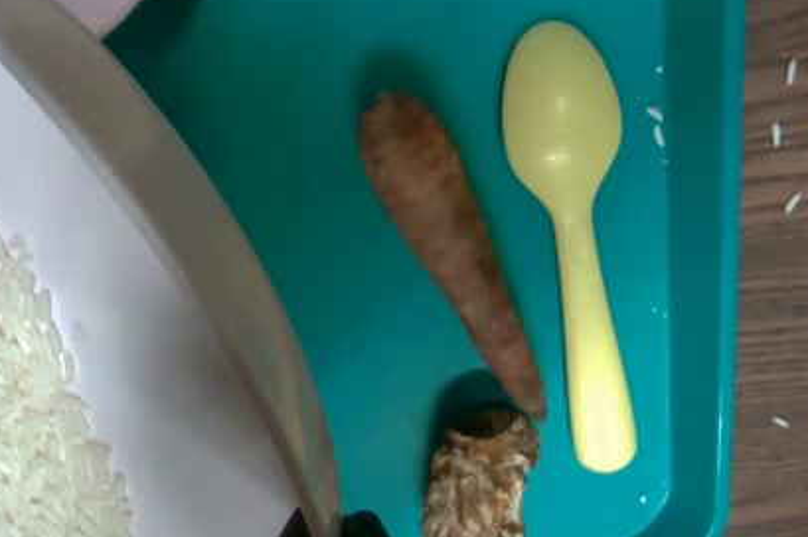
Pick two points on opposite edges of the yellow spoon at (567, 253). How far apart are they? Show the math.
Real span ≈ 15.1 cm
Opposite edges: (557, 22), (577, 456)
Span in the image = √((577 − 557)² + (456 − 22)²) = 434 px
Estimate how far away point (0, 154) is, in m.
0.090
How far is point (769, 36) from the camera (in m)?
0.182
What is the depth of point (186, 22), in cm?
19.8
